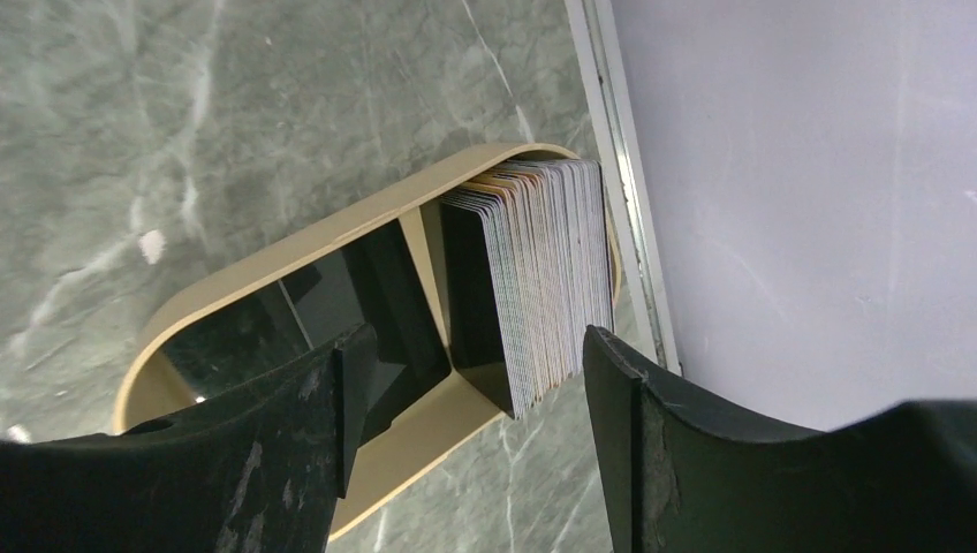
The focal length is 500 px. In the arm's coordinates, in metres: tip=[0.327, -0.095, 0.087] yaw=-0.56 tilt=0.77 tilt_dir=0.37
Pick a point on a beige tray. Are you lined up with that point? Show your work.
Beige tray: pixel (453, 411)
Where the gripper would land if it went straight down: (397, 277)
Gap right in the image ≈ 0.016 m
Gap up in the image ≈ -0.059 m
Image right, in the arm's axes = (cos(yaw), sin(yaw)) = (cos(-0.56), sin(-0.56)) = (0.847, -0.531)
Image up, in the arm's axes = (-sin(yaw), cos(yaw)) = (0.531, 0.847)
Move = gap right × image right + gap up × image up = 0.016 × (0.847, -0.531) + (-0.059) × (0.531, 0.847) = (-0.018, -0.058) m
Goal = tip + move = (0.327, -0.095) + (-0.018, -0.058) = (0.309, -0.153) m
Distance to move = √((-0.018)² + (-0.058)²) = 0.061 m
Lined up (within 0.02 m)? 0.061 ≥ 0.02, so no
